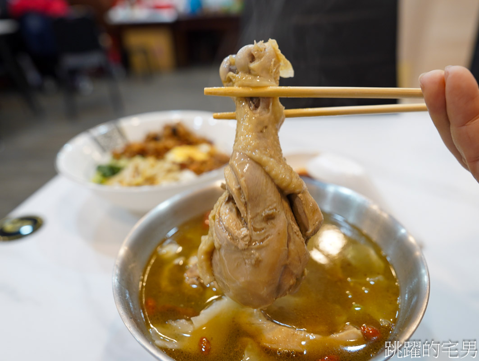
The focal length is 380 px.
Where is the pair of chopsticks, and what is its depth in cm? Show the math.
Position in the image: (325, 94)
Endpoints: (204, 94), (425, 105)
Apparent size = √((425 − 204)² + (105 − 94)²) = 221 px
Actual size ≈ 11.3 cm
Distance from the camera = focal length × actual size / apparent size = 380 × 11.3 / 221 = 19.4 cm
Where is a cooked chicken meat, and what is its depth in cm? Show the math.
Position in the image: (257, 194)
Endpoints: (257, 306), (259, 43)
Apparent size = √((259 − 257)² + (306 − 43)²) = 263 px
Actual size ≈ 12.5 cm
Distance from the camera = focal length × actual size / apparent size = 380 × 12.5 / 263 = 18.1 cm
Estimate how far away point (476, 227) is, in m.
0.286
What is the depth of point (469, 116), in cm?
18.1
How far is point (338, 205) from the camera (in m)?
0.263
